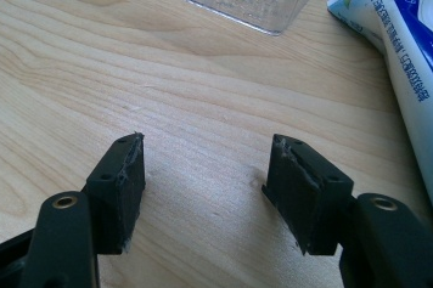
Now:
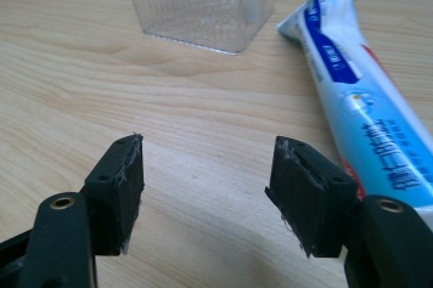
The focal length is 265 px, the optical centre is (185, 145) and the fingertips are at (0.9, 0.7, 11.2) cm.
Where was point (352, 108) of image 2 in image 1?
out of view
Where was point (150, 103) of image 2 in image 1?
[153, 89]
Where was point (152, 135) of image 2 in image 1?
[155, 139]
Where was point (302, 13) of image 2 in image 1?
out of view
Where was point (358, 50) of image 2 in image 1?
out of view
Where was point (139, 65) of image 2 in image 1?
[140, 29]
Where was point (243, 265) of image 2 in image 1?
out of view
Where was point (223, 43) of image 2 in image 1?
[257, 16]
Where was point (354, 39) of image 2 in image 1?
out of view
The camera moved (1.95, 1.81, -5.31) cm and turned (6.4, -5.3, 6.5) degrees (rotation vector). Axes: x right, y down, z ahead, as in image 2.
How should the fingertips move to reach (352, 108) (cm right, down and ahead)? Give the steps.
Match in image 1: out of view, so can't triangulate
Estimated depth ~ 12.1 cm
Right of the camera = (x - centre x) * depth / focal length = (352 - 185) * 12.1 / 265 = 7.6 cm
Down from the camera = (y - centre y) * depth / focal length = (108 - 145) * 12.1 / 265 = -1.7 cm
From the fingertips = (right, down, depth) - fingertips = (7.6, -1.7, 12.1) - (0.9, 0.7, 11.2) = (6.7, -2.4, 0.9) cm
If I closed now, would that point be between the fingertips? no
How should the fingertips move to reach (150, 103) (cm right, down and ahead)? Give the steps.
Match in image 1: (153, 89)
Lens distortion: small
Corrected for the turn = (153, 89) rotated by (-6.4, 5.3, -6.5) degrees = (174, 122)
Parallax in x = 174 - 150 = 24 px
Pixels from centre = 174 - 185 = -11 px
Depth = (focal length * move right - pixels from centre * move ahead) / parallax = (265 * 1.95 - (-11) * (-5.31)) / 24 = (516.75 - 58.41) / 24 = 458.34 / 24 = 19.1 cm
Right of the camera = (x - centre x) * depth / focal length = (150 - 185) * 19.1 / 265 = -2.5 cm
Down from the camera = (y - centre y) * depth / focal length = (103 - 145) * 19.1 / 265 = -3.0 cm
From the fingertips = (right, down, depth) - fingertips = (-2.5, -3.0, 19.1) - (0.9, 0.7, 11.2) = (-3.4, -3.7, 7.9) cm
If I closed now, would that point be between the fingertips? no
